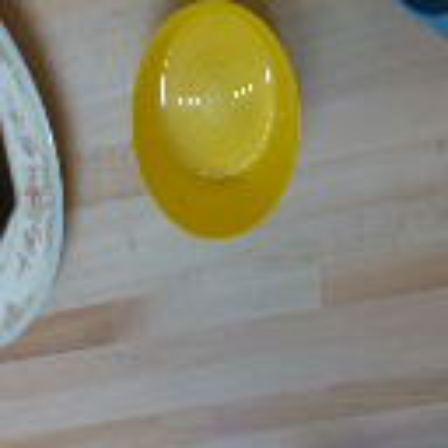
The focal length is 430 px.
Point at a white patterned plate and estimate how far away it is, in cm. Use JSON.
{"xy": [33, 243], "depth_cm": 37.7}
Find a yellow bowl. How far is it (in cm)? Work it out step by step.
Position in the image: (218, 106)
Edge pixels: (134, 120), (299, 120)
Apparent span = 299 - 134 = 165 px
Actual span ~ 12.2 cm
Depth = focal length * actual span / apparent span = 430 * 12.2 / 165 = 31.8 cm
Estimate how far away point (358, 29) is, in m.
0.320
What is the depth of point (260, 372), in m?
0.428
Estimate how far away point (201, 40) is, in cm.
32.5
